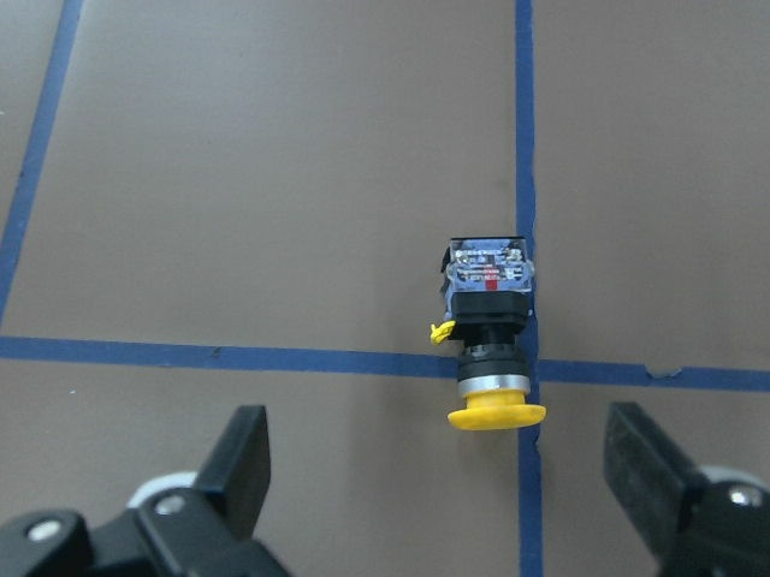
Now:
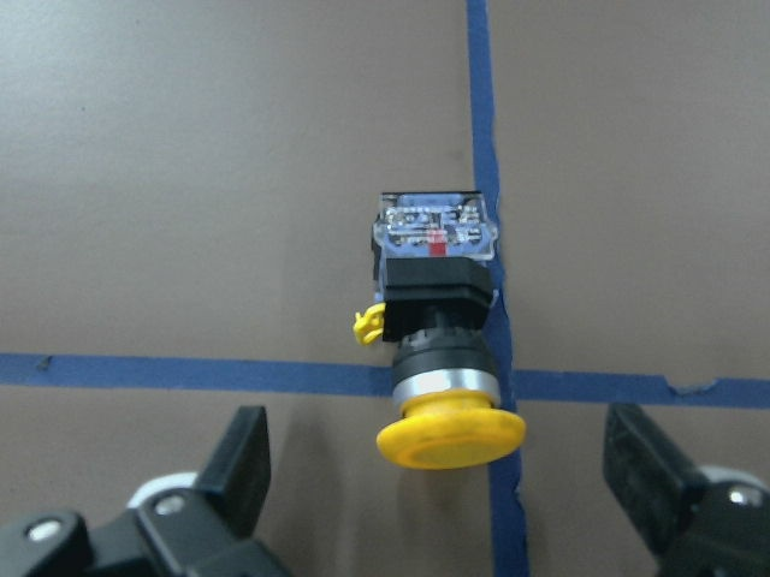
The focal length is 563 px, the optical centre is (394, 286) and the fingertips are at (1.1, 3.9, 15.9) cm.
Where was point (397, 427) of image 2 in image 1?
[464, 412]
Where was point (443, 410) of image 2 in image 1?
[494, 401]
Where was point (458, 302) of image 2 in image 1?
[505, 324]
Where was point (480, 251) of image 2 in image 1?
[521, 285]
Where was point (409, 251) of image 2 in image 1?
[471, 286]
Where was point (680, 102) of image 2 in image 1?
[688, 129]
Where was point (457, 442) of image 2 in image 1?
[502, 423]
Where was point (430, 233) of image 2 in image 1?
[486, 272]
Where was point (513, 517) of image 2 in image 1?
[532, 461]
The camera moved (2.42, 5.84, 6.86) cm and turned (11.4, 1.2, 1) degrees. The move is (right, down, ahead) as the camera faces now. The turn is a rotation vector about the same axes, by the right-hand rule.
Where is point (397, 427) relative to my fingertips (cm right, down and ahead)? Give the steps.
In image 1: (464, 412)
Lens distortion: small
With the camera's turn undone = (464, 412) rotated by (-11.4, -1.2, -1) degrees = (460, 535)
Parallax in y = 535 - 427 = 108 px
Pixels from centre = 535 - 286 = 249 px
Depth = (focal length · move down - pixels from centre · move ahead) / parallax = (563 · 5.84 - 249 · 6.86) / 108 = (3287.92 - 1708.14) / 108 = 1579.78 / 108 = 14.6 cm
Right of the camera = (x - centre x) · depth / focal length = (397 - 394) · 14.6 / 563 = 0.1 cm
Down from the camera = (y - centre y) · depth / focal length = (427 - 286) · 14.6 / 563 = 3.7 cm
From the fingertips = (right, down, depth) - fingertips = (0.1, 3.7, 14.6) - (1.1, 3.9, 15.9) = (-1.0, -0.2, -1.3) cm
Between the fingers? yes
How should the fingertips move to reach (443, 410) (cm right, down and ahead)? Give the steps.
In image 1: (494, 401)
Lens distortion: small
With the camera's turn undone = (494, 401) rotated by (-11.4, -1.2, -1) degrees = (491, 522)
Parallax in y = 522 - 410 = 112 px
Pixels from centre = 522 - 286 = 236 px
Depth = (focal length · move down - pixels from centre · move ahead) / parallax = (563 · 5.84 - 236 · 6.86) / 112 = (3287.92 - 1618.96) / 112 = 1668.96 / 112 = 14.9 cm
Right of the camera = (x - centre x) · depth / focal length = (443 - 394) · 14.9 / 563 = 1.3 cm
Down from the camera = (y - centre y) · depth / focal length = (410 - 286) · 14.9 / 563 = 3.3 cm
From the fingertips = (right, down, depth) - fingertips = (1.3, 3.3, 14.9) - (1.1, 3.9, 15.9) = (0.2, -0.6, -1.0) cm
Between the fingers? yes
